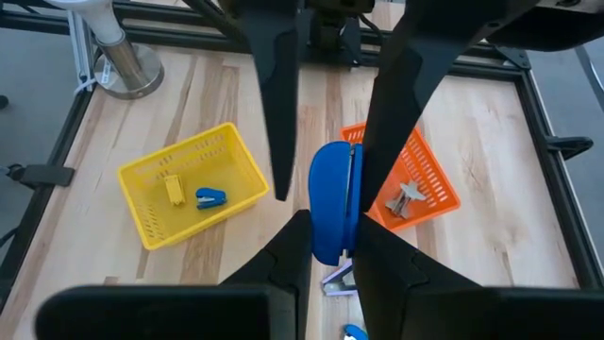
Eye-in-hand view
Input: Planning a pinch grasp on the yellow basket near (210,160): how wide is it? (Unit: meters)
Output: 0.152
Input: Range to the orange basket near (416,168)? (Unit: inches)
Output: 17.5
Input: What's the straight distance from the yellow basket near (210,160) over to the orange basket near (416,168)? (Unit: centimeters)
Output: 29.7
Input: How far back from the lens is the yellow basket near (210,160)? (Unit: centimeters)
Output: 43.7
